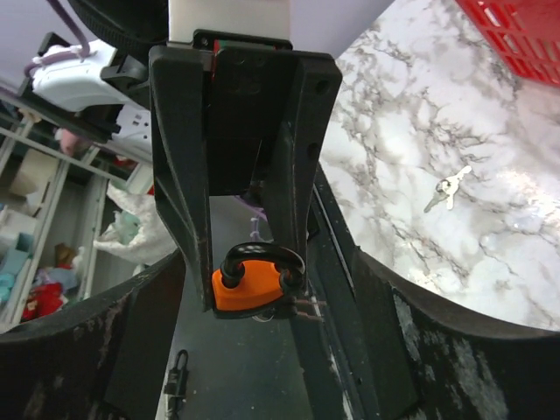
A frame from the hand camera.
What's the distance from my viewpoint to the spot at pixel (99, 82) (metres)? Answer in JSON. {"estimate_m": 0.321}
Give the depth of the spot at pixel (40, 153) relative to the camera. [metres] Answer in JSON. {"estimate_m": 2.416}
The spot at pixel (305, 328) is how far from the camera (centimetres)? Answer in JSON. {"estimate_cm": 54.0}
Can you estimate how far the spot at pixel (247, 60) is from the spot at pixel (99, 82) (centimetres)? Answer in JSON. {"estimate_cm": 23.0}
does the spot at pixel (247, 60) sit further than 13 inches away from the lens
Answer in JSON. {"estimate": false}
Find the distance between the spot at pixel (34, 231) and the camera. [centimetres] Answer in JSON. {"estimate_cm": 203.8}
